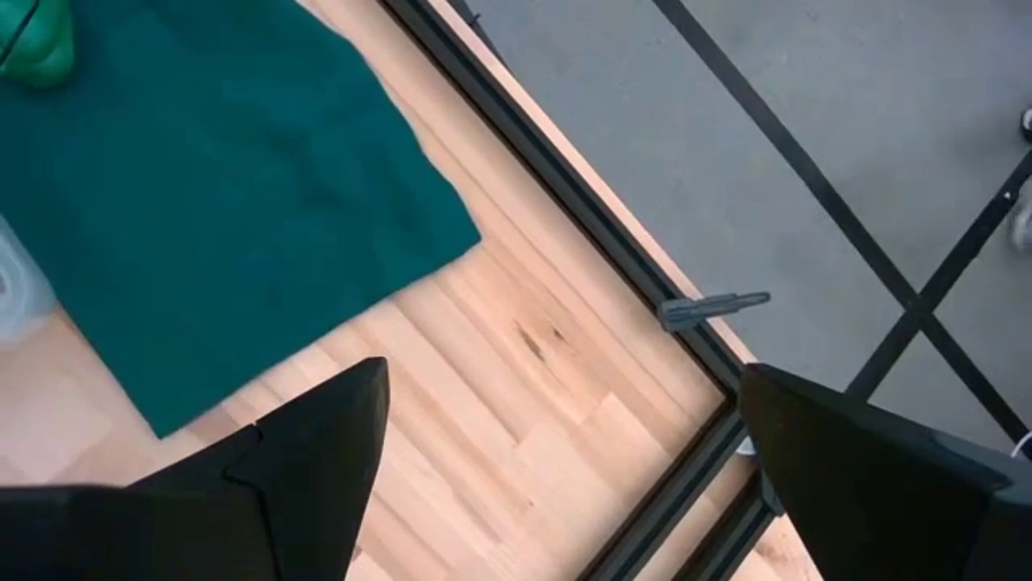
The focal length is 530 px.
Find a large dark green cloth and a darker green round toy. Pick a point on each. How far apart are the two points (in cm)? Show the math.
Large dark green cloth: pixel (231, 204), depth ≈ 32.2 cm
Darker green round toy: pixel (37, 47), depth ≈ 28.0 cm
Gap in the image plane ≈ 11.2 cm
Depth gap = 32.2 - 28.0 = 4.2 cm
Straight-line distance = √(gap in the image plane² + depth gap²) = √(11.2² + 4.2²) = 12.0 cm
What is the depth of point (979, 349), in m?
1.61
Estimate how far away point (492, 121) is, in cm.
37.0
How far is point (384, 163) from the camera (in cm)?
34.4
